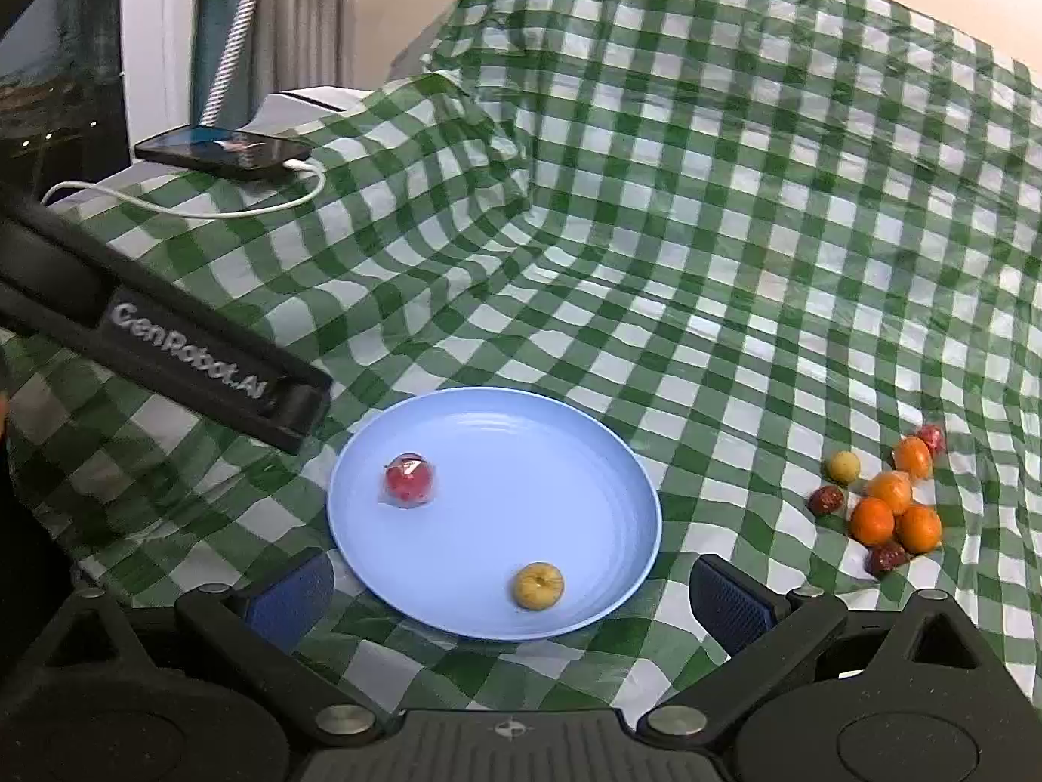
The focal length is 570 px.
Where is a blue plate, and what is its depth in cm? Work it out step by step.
Position in the image: (531, 482)
Edges: (329, 489), (660, 538)
Size in pixels = √((660 - 329)² + (538 - 489)²) = 335 px
Physical size ≈ 19.8 cm
Depth = focal length × physical size / size in pixels = 570 × 19.8 / 335 = 33.7 cm
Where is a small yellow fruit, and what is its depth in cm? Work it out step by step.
Position in the image: (540, 584)
Edges: (512, 586), (563, 586)
Size in pixels = 563 - 512 = 51 px
Physical size ≈ 2.7 cm
Depth = focal length × physical size / size in pixels = 570 × 2.7 / 51 = 30.2 cm
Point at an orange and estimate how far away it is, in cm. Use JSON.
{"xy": [871, 523], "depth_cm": 35.0}
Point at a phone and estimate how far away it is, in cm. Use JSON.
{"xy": [234, 154], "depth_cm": 36.9}
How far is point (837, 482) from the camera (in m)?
0.409
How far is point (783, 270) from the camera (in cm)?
58.7
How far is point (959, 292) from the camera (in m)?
0.500
